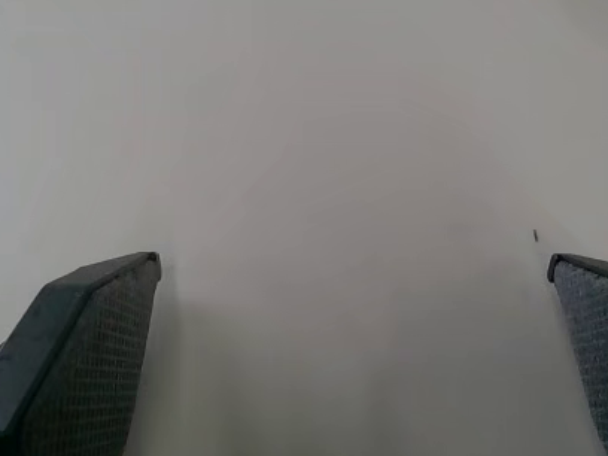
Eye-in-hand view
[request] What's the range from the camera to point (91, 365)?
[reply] It's 0.072 m away.
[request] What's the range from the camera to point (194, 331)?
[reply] It's 0.103 m away.
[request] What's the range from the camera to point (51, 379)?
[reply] It's 0.063 m away.
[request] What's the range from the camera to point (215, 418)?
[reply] It's 0.094 m away.
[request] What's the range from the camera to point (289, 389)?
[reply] It's 0.097 m away.
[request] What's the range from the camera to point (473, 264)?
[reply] It's 0.110 m away.
